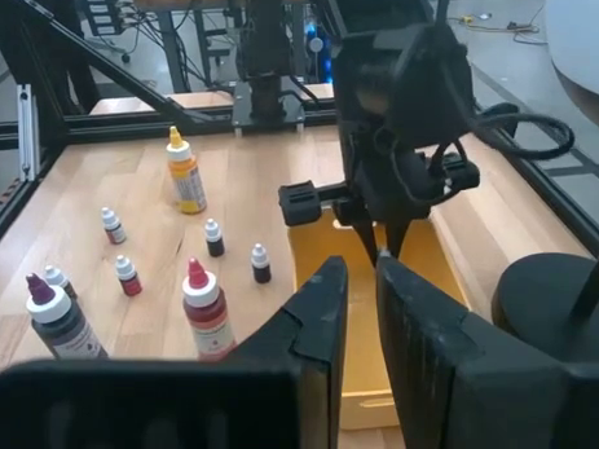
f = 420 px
For alignment with the white cap at [212, 228], the direction of travel is left.
The remaining forward travel before the fingers are even with the white cap at [212, 228] is 355 mm.
